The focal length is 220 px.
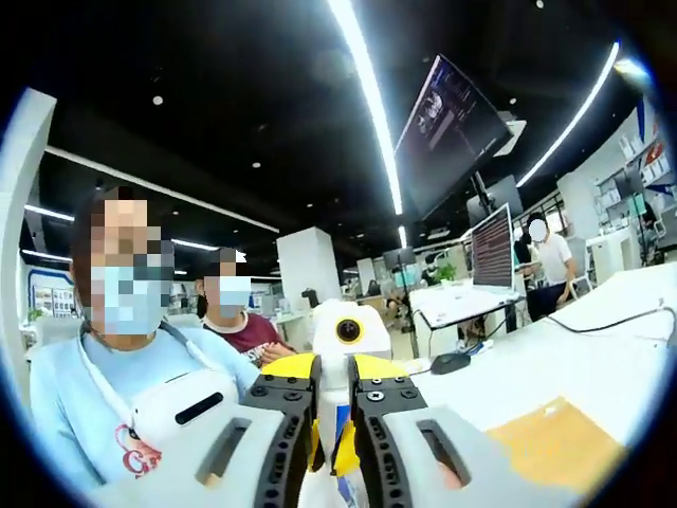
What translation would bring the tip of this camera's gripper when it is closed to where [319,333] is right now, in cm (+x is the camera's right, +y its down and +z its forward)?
(-2.7, 2.5, 8.7)

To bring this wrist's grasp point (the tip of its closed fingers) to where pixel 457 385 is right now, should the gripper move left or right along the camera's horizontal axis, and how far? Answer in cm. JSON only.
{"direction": "right", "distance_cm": 22.1}

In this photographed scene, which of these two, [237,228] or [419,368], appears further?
[237,228]

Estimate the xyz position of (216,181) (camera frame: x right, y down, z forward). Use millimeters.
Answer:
(-1685, -1020, 2713)

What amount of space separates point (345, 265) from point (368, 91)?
4604mm

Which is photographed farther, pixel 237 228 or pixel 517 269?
pixel 237 228

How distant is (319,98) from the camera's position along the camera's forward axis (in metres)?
1.889

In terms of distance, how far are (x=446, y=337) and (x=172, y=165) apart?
3.567m

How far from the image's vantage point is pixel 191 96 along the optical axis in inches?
54.39

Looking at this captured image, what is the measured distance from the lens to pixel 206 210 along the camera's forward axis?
3.342 meters

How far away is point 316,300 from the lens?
426.7 centimetres

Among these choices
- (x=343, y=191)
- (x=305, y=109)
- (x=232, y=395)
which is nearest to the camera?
(x=232, y=395)

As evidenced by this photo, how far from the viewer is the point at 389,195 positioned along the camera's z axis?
4.206 m

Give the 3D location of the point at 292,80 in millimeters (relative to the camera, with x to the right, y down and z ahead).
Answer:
(-406, -1618, 1602)

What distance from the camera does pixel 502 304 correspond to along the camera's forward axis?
0.429m

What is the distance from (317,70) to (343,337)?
2222 mm

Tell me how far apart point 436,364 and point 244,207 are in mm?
3774

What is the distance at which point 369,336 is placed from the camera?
212 millimetres

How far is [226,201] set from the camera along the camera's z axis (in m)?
3.234

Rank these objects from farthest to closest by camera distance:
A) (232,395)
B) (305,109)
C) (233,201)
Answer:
(233,201), (305,109), (232,395)

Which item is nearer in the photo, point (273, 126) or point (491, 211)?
point (491, 211)

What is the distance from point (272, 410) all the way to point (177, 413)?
19.2 centimetres

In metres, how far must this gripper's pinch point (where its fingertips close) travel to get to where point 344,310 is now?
0.100

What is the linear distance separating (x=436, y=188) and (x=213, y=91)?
6.875 ft

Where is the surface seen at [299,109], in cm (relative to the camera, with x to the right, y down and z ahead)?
(-37.9, -151.9, 197.8)

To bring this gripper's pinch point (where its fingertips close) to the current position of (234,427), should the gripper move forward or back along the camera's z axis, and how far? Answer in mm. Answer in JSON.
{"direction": "back", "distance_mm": 81}

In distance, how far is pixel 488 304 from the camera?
47.3cm
